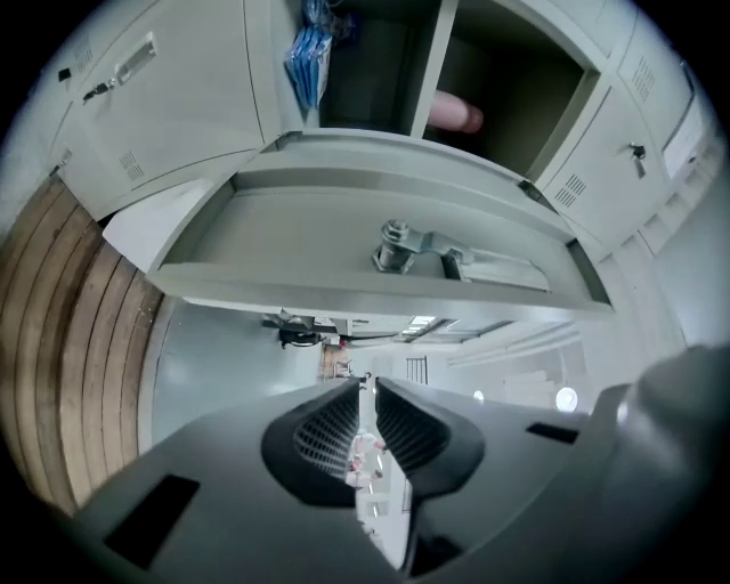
Question: distance from camera to point (440,145) (m)? No need to be exact. Format: JSON
Answer: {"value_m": 0.2}

Question: Need depth of point (473,380) from the camera. I need it in m. No need to be exact. Format: JSON
Answer: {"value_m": 5.0}

Question: Work out how far point (305,146) is from the camera's viewpoint. I need it in m. No need to be exact. Format: JSON
Answer: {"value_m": 0.2}

Question: At what distance from the camera does point (465,341) appear (m)? No need to be exact. Format: JSON
Answer: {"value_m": 5.5}

Question: What's the camera's distance to point (386,397) (m)? No need to be exact. Format: JSON
Answer: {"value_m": 0.1}

Question: Let me check the distance from point (443,384) to point (334,349). I need it in m. No need to be exact. Format: JSON
Answer: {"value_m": 4.4}

Question: Measure point (386,397) to point (473,380), straight line. I need it in m. No need to be exact. Format: JSON
Answer: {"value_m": 6.9}

Question: Point (443,384): less than 3 m from camera? Format: JSON
Answer: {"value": false}

